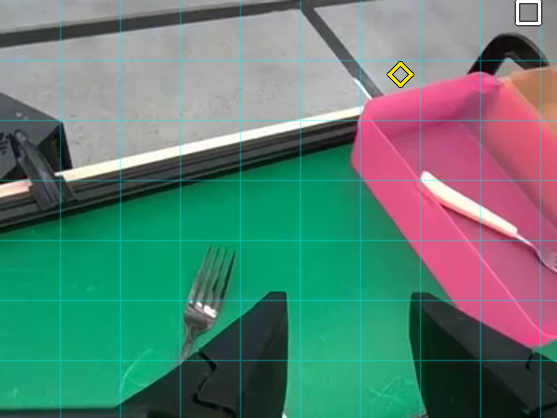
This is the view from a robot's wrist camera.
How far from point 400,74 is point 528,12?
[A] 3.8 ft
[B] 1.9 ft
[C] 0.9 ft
[A]
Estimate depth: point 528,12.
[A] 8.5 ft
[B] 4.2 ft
[A]
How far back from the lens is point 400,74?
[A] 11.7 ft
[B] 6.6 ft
[B]
